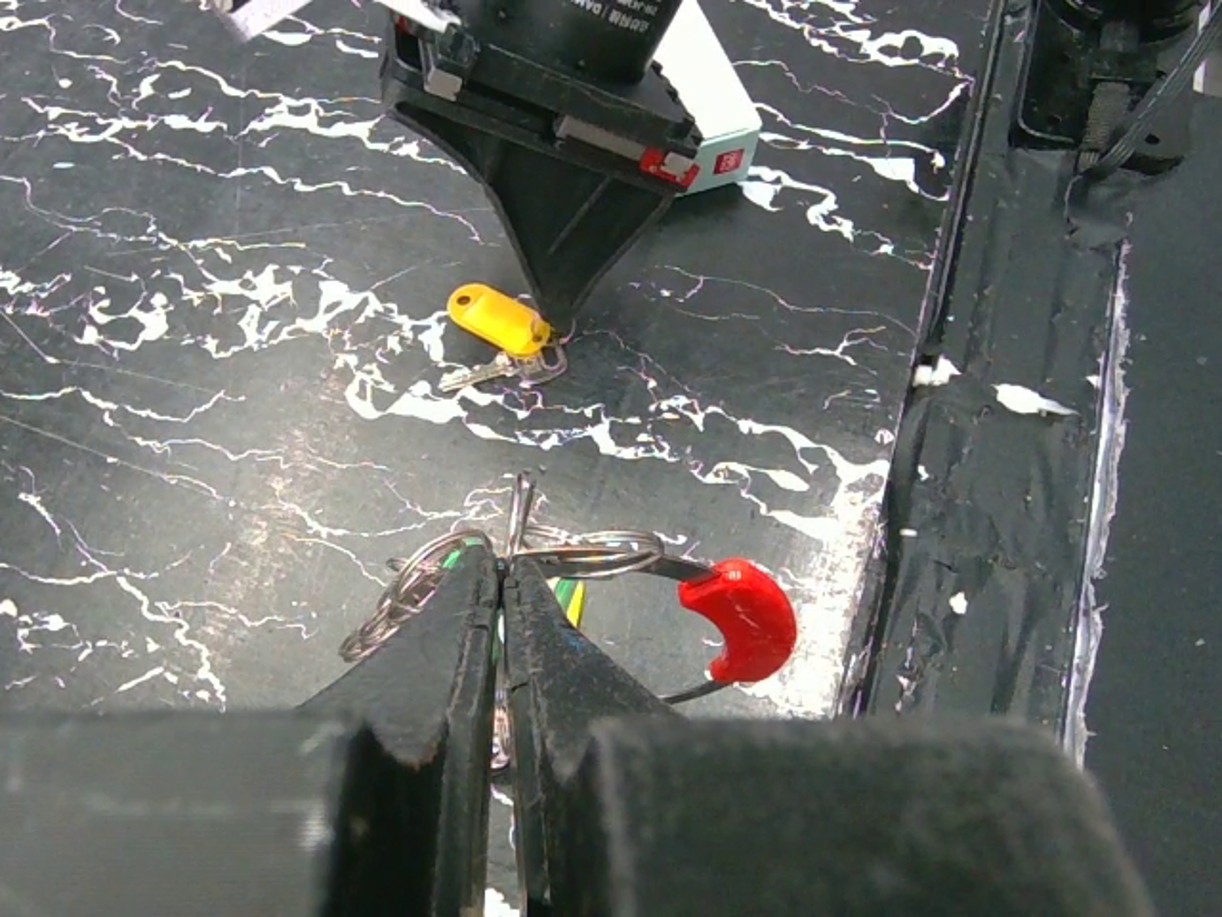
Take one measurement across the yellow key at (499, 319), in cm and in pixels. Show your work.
True span: about 4.4 cm
Edge pixels: (453, 292), (543, 345)
Span in pixels = sqrt((543 - 453)^2 + (345 - 292)^2) = 104 px
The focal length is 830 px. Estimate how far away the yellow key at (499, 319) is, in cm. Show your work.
Depth = focal length * true span / span in pixels = 830 * 4.4 / 104 = 35.1 cm
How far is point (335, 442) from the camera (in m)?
0.337
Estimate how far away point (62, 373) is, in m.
0.362
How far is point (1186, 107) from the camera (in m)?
0.363
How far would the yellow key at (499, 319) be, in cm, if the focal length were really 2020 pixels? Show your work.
Depth = focal length * true span / span in pixels = 2020 * 4.4 / 104 = 85.5 cm
